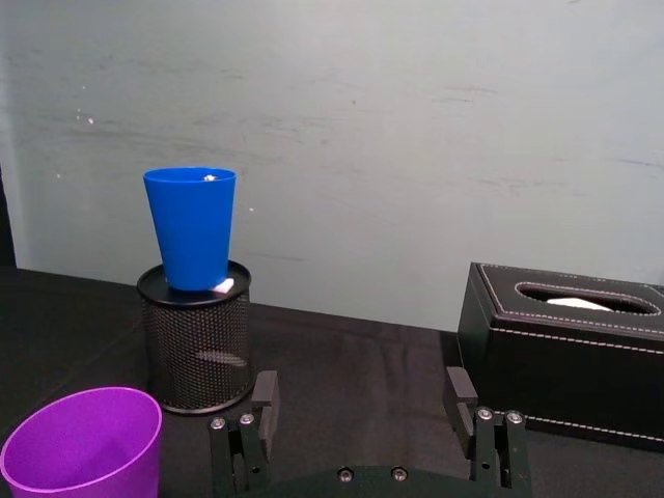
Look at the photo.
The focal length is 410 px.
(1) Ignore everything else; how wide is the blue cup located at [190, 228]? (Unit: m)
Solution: About 0.052 metres
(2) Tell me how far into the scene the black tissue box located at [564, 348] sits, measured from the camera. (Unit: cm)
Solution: About 29.2 centimetres
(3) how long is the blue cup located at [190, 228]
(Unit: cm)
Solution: About 9.5 centimetres
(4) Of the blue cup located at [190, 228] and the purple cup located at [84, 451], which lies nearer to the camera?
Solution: The purple cup
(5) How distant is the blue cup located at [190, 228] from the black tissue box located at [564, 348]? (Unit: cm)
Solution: About 27.6 centimetres
